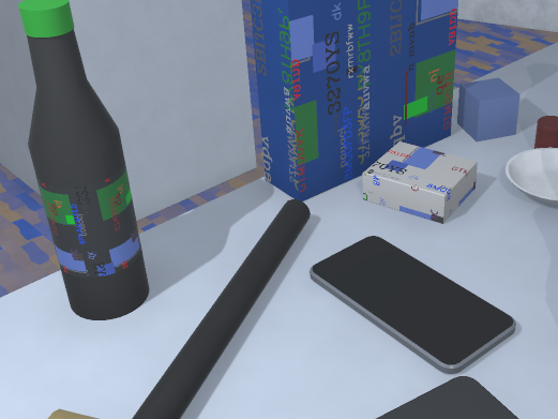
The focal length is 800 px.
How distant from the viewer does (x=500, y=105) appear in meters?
0.793

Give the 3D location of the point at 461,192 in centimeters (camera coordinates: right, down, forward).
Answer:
(16.2, -1.5, 70.0)

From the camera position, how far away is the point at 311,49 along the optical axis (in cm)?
66.2

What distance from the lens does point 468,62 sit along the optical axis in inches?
110.39

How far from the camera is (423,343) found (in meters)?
0.547

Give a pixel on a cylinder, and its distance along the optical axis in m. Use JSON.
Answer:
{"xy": [551, 132], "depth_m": 0.759}

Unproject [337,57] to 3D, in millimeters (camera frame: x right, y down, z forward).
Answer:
(51, -131, 683)

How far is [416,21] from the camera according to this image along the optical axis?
0.722 metres

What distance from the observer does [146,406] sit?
1.624 ft

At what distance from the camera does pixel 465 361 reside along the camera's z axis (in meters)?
0.531

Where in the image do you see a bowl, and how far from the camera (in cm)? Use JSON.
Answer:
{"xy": [556, 175], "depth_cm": 73.5}

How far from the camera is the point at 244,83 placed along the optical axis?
2095 millimetres

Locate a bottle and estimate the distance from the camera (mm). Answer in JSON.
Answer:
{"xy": [80, 171], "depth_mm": 540}
